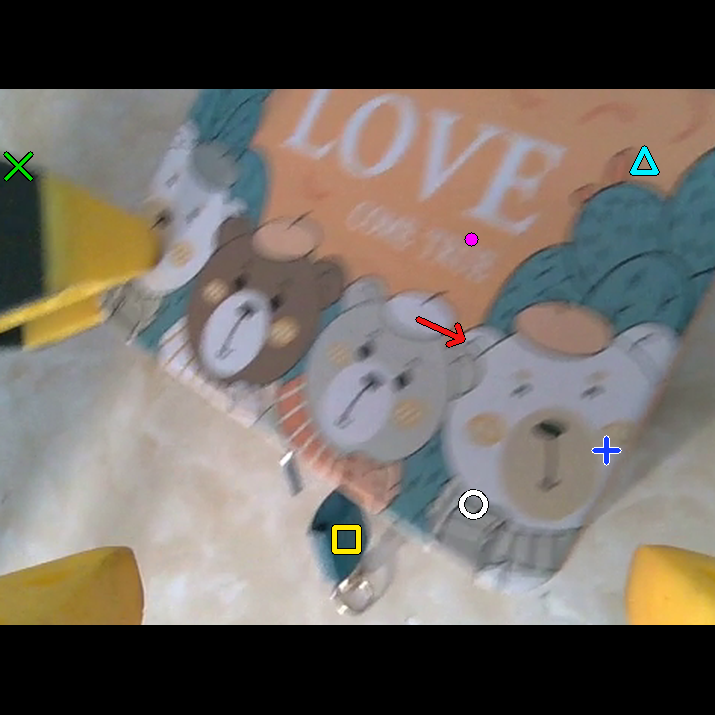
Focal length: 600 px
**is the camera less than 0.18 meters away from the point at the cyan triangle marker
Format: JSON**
{"value": true}

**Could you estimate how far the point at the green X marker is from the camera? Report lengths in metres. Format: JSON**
{"value_m": 0.171}

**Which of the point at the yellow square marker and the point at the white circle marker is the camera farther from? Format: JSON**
{"value": "point at the yellow square marker"}

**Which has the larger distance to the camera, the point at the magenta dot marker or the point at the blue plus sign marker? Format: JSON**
{"value": "point at the magenta dot marker"}

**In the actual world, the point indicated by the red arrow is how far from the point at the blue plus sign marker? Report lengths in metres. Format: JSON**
{"value_m": 0.043}

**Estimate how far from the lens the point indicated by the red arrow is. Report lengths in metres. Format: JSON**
{"value_m": 0.151}

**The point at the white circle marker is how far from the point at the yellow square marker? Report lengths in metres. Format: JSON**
{"value_m": 0.075}

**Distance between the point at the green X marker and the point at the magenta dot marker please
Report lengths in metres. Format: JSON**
{"value_m": 0.129}

